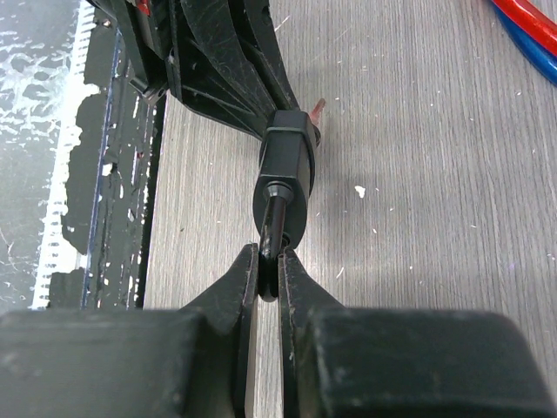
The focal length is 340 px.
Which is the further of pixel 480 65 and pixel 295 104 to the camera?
pixel 480 65

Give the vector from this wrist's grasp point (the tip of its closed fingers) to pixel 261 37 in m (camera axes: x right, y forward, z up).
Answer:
(-0.004, 0.028, 0.109)

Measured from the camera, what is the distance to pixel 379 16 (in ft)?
0.951

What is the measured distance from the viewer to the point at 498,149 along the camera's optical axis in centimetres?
24.1

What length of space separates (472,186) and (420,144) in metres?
0.048

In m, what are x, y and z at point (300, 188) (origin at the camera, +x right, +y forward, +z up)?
(0.012, 0.147, 0.010)

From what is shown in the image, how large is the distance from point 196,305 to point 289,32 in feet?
0.987

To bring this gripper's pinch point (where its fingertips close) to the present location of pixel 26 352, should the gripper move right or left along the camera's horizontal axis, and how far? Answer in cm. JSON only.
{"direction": "left", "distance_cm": 2.1}

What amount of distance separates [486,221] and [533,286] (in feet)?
0.161

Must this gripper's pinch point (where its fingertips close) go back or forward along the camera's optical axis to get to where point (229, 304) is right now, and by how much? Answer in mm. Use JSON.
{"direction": "back", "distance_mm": 66}

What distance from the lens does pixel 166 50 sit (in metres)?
0.167

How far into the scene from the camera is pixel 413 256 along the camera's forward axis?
0.806 feet

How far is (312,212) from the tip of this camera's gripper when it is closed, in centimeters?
13.1

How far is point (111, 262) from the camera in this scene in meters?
0.328

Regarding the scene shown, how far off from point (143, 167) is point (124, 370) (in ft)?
1.095

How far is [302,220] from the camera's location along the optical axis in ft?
0.512

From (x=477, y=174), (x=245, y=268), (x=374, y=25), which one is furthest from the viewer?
(x=374, y=25)

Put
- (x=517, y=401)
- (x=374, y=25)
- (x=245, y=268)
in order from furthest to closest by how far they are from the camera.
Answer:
(x=374, y=25)
(x=245, y=268)
(x=517, y=401)

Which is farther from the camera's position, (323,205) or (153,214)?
(153,214)

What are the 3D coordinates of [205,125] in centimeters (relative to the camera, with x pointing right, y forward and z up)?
(-6.4, 32.4, 8.3)

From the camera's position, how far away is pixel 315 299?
0.087 meters

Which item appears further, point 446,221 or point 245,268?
point 446,221

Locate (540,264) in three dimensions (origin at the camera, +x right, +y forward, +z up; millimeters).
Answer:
(174, 221, -33)

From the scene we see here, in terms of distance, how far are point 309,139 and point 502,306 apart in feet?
0.571

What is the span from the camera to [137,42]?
0.165 m

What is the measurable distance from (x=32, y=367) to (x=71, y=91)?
17.37 inches

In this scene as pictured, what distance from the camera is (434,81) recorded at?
26.5cm
